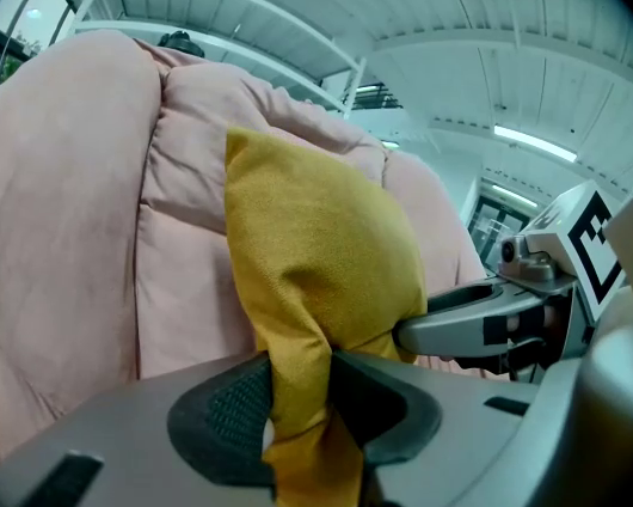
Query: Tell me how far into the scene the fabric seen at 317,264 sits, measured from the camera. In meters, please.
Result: approximately 0.100 m
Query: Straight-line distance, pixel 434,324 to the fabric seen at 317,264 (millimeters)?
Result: approximately 81 mm
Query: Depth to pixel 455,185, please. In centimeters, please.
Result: approximately 346.9 cm
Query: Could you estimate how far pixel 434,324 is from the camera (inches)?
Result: approximately 3.8 in
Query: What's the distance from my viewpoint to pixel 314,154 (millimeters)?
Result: approximately 106 mm
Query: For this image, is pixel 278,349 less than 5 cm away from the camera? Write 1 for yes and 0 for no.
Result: 0
